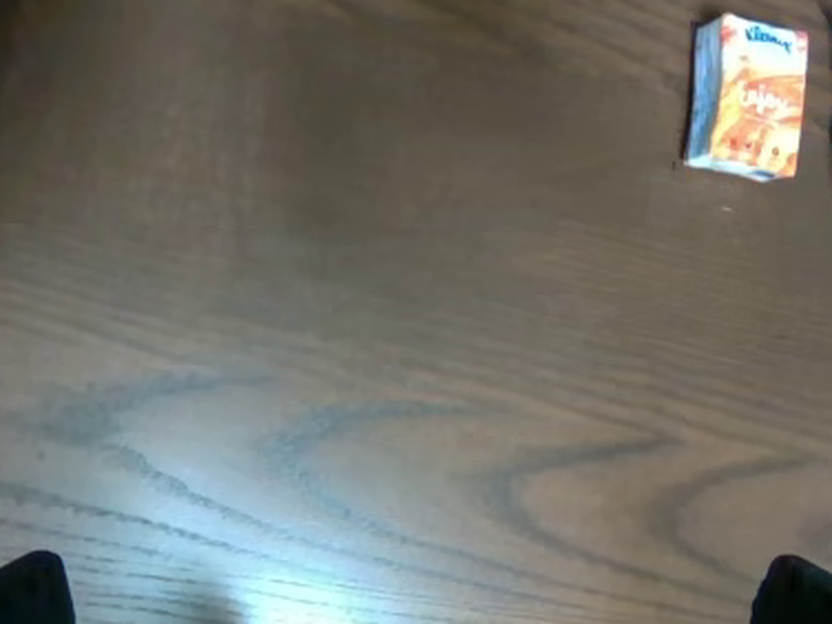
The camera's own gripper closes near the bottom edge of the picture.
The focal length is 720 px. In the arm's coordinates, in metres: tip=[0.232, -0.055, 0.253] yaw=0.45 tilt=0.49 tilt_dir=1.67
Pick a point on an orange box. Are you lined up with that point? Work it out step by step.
Orange box: pixel (749, 54)
Going straight down, the gripper lands at: (311, 407)
Error right in the image ~ 0.209 m
Error up in the image ~ 0.175 m
Image right, in the arm's axes = (cos(yaw), sin(yaw)) = (cos(0.45), sin(0.45)) = (0.900, 0.435)
Image up, in the arm's axes = (-sin(yaw), cos(yaw)) = (-0.435, 0.900)
Move = error right * image right + error up * image up = 0.209 * (0.900, 0.435) + 0.175 * (-0.435, 0.900) = (0.112, 0.248) m
Target = tip + move = (0.232, -0.055) + (0.112, 0.248) = (0.344, 0.193) m
Length of the move = sqrt(0.112**2 + 0.248**2) = 0.272 m
Lined up (within 0.02 m)? 0.272 >= 0.02, so no
